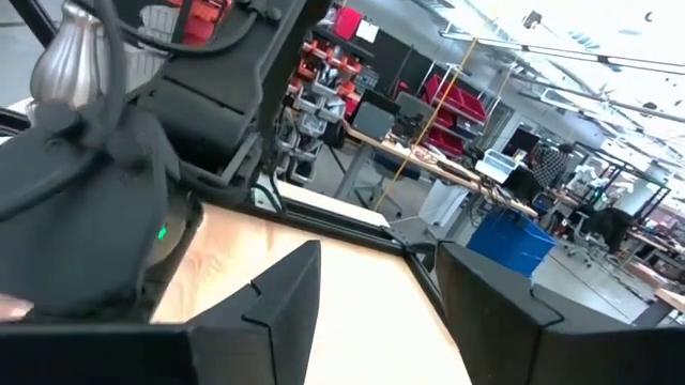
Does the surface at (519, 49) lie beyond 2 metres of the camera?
Yes.
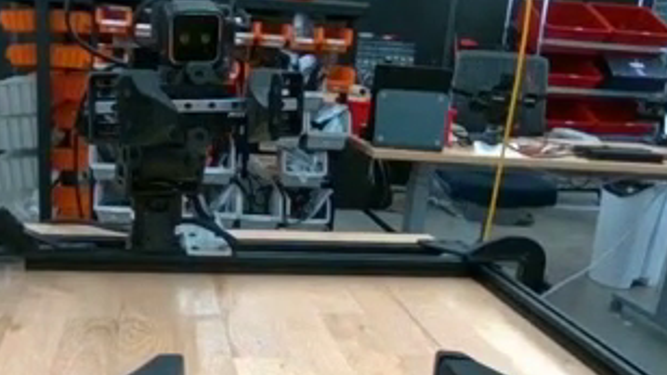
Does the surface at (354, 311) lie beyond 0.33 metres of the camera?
Yes.
